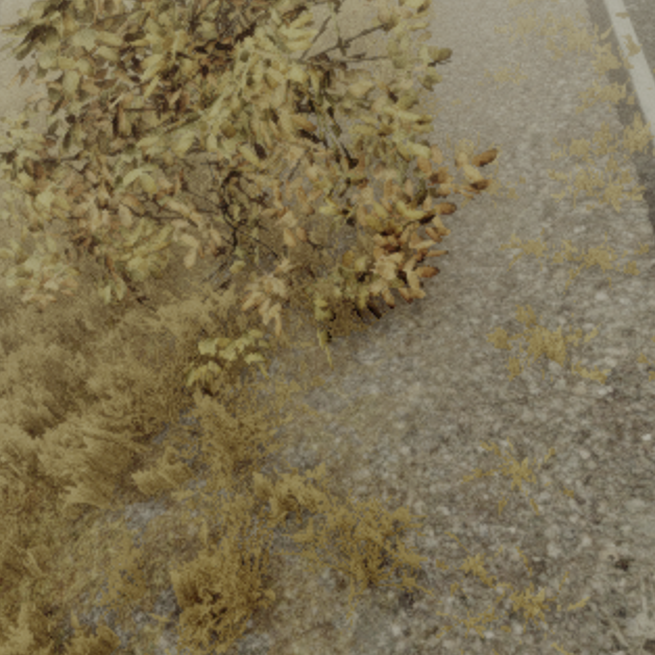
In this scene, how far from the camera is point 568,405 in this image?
4161 mm

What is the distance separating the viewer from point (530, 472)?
3.82m

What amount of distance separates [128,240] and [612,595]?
3.69 meters

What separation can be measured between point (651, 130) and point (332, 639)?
4.62 meters

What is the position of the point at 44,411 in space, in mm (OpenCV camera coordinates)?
(-2043, 580, 4801)

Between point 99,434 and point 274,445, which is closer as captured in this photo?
point 274,445

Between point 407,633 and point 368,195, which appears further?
point 368,195

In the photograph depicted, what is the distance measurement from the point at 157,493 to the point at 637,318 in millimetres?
3273

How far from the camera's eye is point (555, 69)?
674 cm

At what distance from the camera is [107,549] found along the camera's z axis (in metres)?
4.17

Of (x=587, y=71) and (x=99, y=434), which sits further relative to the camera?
(x=587, y=71)

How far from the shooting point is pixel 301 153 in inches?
153

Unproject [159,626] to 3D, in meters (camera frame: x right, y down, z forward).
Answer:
(-0.91, 1.57, 3.75)

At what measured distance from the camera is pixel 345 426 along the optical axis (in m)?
4.36

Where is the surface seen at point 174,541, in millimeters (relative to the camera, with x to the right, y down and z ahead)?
(-916, 1227, 4066)

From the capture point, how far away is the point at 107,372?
187 inches

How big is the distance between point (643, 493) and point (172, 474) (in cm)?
267

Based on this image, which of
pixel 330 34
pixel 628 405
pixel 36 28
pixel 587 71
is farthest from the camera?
pixel 330 34

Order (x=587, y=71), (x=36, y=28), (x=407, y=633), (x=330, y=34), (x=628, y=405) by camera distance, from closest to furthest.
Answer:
(x=36, y=28)
(x=407, y=633)
(x=628, y=405)
(x=587, y=71)
(x=330, y=34)

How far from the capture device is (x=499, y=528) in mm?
3754

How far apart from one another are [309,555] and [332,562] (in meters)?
0.32

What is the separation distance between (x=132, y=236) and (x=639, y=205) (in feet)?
12.4

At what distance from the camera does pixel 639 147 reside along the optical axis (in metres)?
5.46
